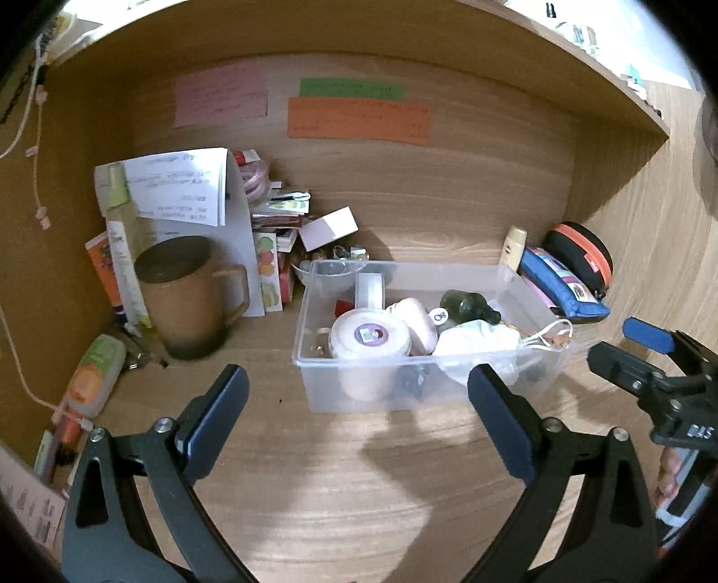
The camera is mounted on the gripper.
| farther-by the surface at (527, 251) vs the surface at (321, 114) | 10.3 cm |
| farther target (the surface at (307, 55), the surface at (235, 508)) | the surface at (307, 55) |
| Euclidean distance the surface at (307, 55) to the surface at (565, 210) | 53.8 cm |
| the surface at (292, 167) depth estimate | 35.8 cm |
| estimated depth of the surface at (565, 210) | 42.9 cm |
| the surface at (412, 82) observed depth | 30.6 cm |
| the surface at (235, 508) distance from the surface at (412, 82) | 51.3 cm |
